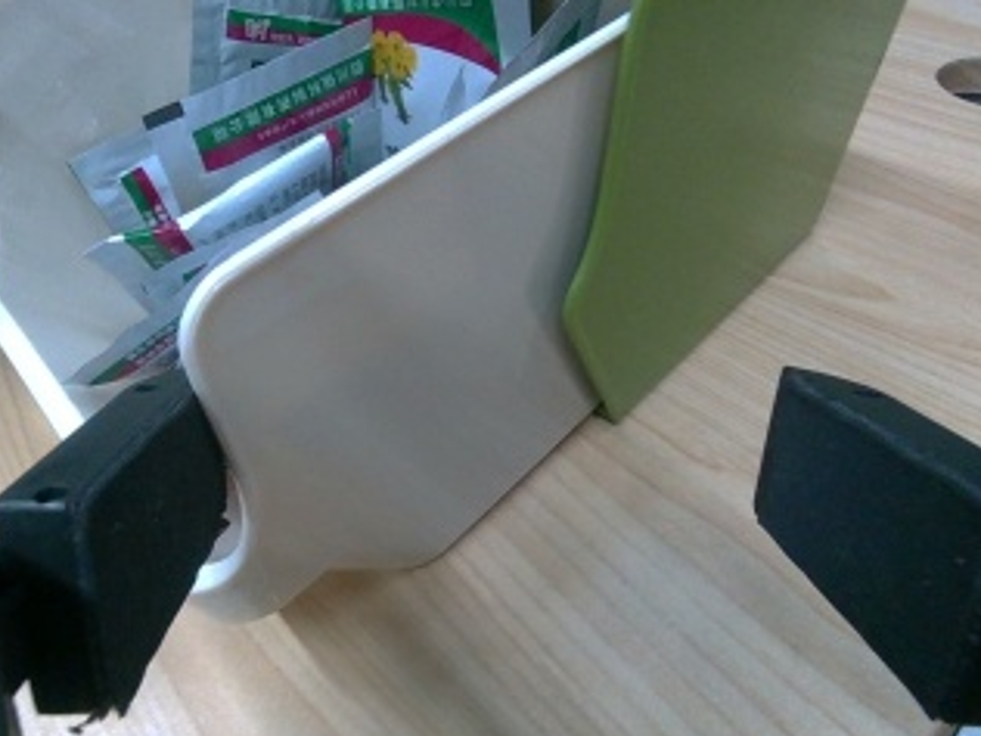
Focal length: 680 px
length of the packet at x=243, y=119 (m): 0.061
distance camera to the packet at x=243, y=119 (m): 0.177
